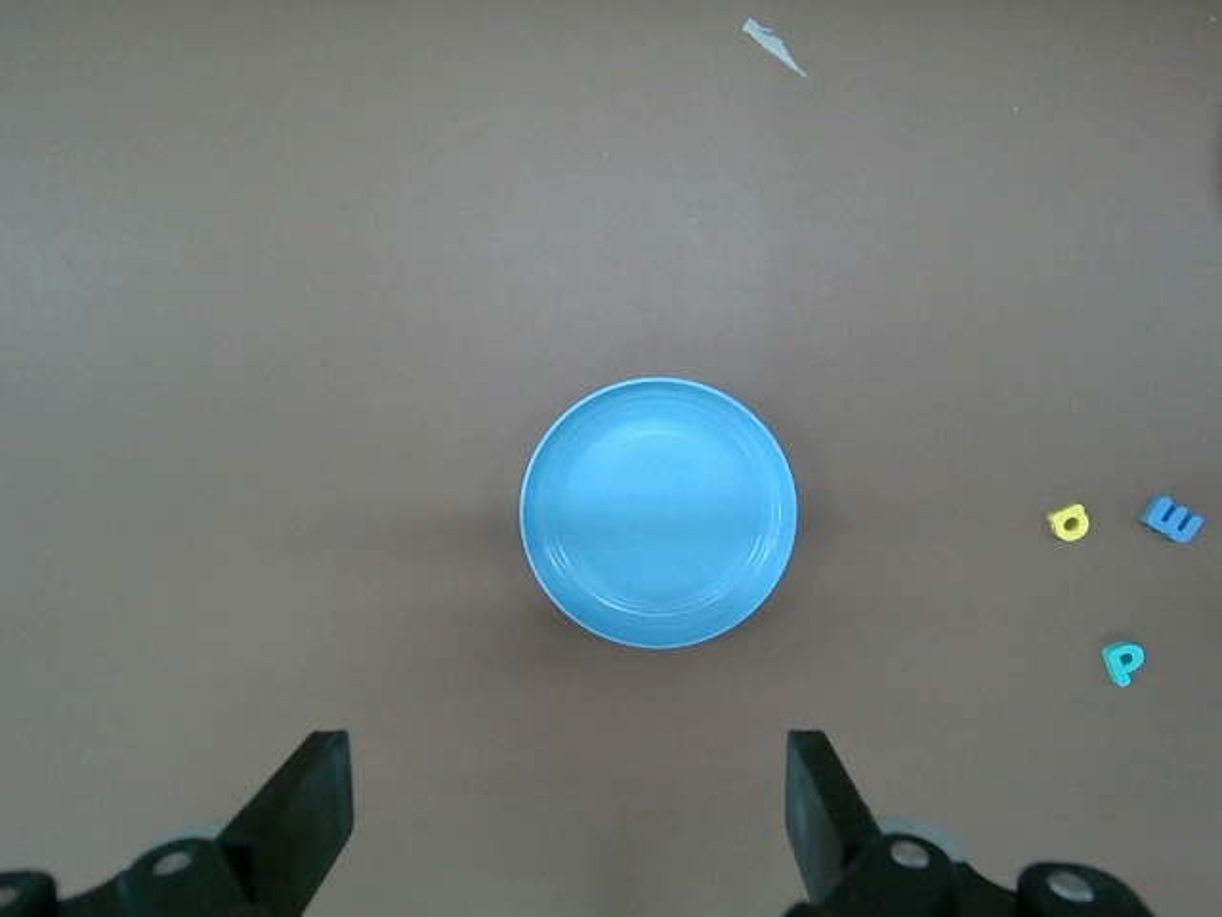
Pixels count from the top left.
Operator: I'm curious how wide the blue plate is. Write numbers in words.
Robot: Twenty centimetres.
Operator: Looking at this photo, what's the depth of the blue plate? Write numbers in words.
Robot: Fifty-four centimetres.
